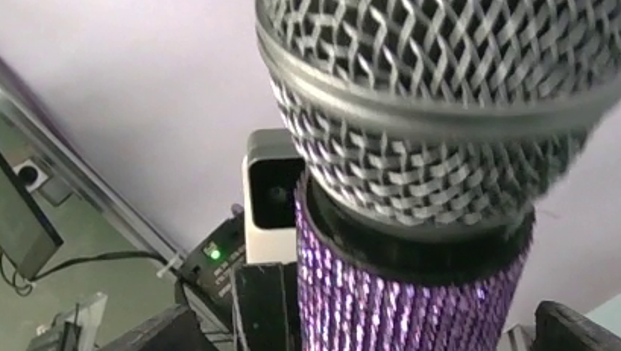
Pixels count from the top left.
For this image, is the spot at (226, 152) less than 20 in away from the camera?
no

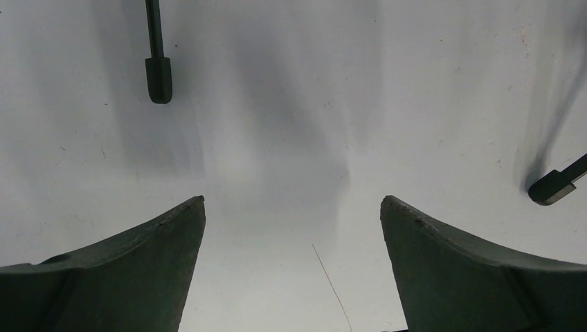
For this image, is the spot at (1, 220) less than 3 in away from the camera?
no

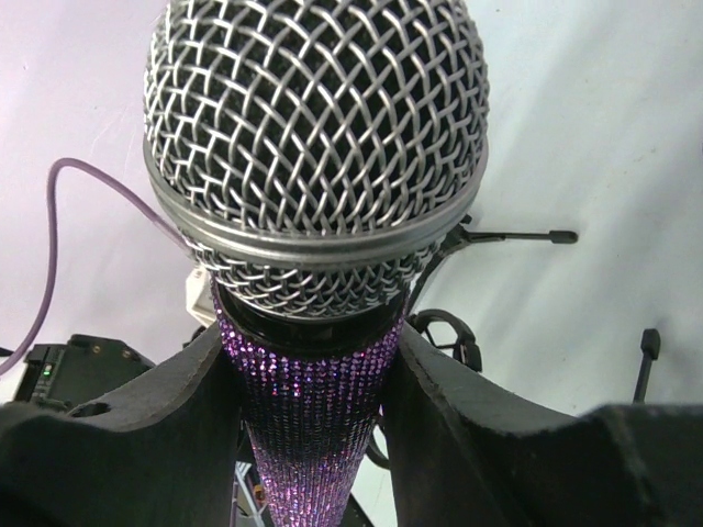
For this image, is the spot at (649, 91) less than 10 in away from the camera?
no

